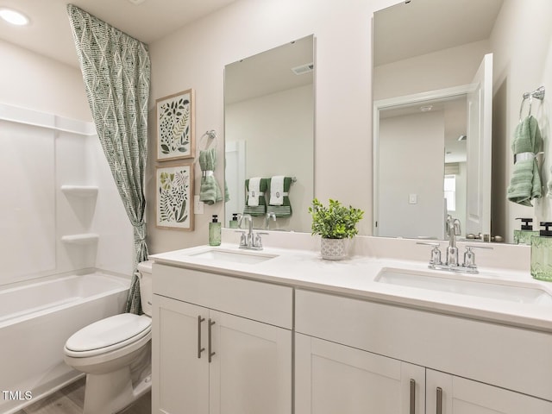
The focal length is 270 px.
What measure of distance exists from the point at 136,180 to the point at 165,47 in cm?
108

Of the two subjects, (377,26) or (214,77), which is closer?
(377,26)

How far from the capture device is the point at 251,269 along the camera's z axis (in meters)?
1.10

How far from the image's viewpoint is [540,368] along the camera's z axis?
0.64m

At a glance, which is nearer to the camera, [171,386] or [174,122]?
[171,386]

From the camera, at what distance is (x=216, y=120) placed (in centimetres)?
187

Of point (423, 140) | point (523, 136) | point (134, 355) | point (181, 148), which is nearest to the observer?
point (523, 136)

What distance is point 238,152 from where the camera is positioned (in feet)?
5.82

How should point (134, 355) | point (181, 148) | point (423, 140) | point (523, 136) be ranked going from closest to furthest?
point (523, 136) → point (423, 140) → point (134, 355) → point (181, 148)

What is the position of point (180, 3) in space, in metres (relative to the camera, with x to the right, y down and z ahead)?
(-0.64, -1.36, 1.81)

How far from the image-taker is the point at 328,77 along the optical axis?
1.46m

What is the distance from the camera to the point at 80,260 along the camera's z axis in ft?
8.72

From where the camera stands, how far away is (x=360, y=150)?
139 centimetres

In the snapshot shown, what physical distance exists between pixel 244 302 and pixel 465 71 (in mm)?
1363

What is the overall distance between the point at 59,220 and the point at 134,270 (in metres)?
0.97

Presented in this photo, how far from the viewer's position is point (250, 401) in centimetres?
109

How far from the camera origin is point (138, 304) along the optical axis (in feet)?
6.81

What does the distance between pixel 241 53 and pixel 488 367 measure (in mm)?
1931

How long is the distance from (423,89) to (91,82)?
201 centimetres

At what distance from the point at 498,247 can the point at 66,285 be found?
321cm

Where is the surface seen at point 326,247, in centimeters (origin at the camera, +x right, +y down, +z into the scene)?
(24, 19, 128)

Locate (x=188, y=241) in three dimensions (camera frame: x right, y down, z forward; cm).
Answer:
(-65, 26, 202)

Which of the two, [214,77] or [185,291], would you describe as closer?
[185,291]
